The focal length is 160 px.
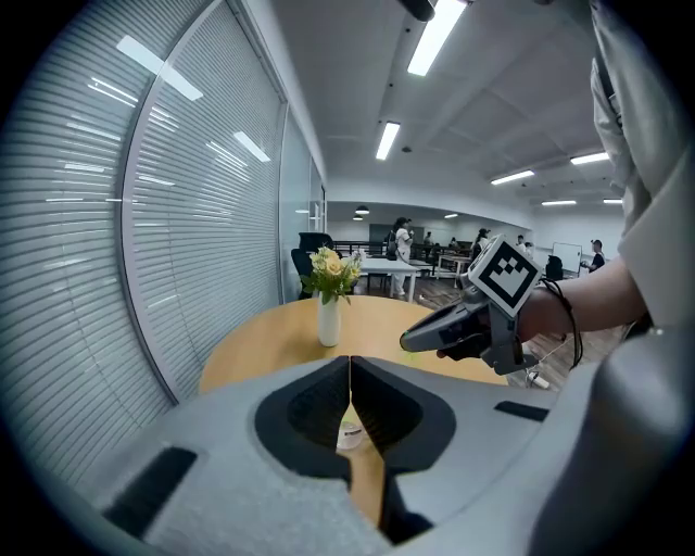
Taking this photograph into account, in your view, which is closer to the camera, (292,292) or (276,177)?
(276,177)

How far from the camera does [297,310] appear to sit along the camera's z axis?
2.725 feet

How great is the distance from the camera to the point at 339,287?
1.401ft

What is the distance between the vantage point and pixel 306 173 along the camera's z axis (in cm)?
195.4

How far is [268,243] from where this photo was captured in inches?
44.33

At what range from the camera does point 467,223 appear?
15.906 feet

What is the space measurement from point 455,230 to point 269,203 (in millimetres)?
5904

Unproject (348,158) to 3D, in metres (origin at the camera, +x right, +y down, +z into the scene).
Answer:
(0.004, -3.106, 3.652)

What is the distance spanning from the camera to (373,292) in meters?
3.25

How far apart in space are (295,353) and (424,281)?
174.30 inches

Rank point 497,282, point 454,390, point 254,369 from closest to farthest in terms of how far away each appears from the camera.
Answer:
point 454,390 < point 497,282 < point 254,369

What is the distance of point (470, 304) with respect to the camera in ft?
0.57

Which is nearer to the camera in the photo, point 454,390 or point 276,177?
point 454,390

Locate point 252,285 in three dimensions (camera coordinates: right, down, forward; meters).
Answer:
(-0.590, 0.039, 0.931)

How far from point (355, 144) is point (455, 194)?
3111mm

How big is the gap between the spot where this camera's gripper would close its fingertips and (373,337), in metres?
0.53

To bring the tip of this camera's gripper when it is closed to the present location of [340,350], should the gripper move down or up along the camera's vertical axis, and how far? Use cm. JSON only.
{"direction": "down", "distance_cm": 18.7}

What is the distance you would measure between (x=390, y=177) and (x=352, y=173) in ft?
3.30

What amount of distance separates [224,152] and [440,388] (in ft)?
3.25

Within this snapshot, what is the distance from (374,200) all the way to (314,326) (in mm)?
4206

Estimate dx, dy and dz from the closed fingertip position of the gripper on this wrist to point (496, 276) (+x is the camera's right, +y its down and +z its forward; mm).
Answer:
(150, -56, 29)

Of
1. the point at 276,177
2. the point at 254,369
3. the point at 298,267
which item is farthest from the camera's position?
the point at 298,267

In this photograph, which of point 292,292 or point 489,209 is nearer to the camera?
point 292,292

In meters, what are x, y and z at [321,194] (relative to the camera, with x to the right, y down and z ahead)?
(-0.569, -1.847, 3.350)

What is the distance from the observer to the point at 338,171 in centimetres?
379.2

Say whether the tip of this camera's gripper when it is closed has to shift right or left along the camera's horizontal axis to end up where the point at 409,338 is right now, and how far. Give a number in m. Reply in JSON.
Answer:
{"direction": "right", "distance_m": 0.079}

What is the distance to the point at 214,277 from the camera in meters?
0.60
